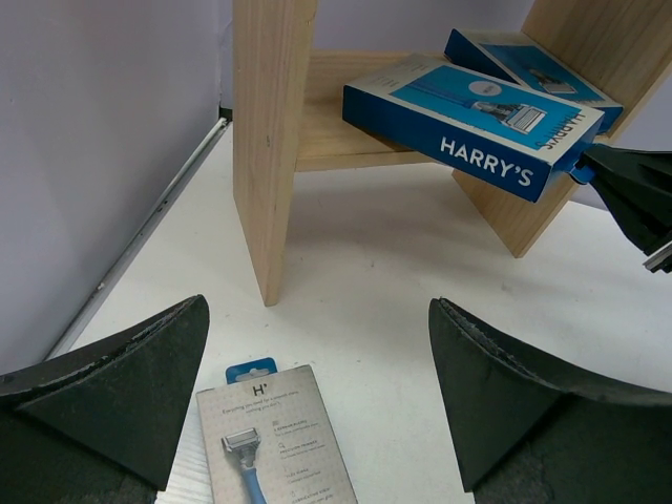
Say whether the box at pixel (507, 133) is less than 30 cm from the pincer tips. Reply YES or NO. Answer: YES.
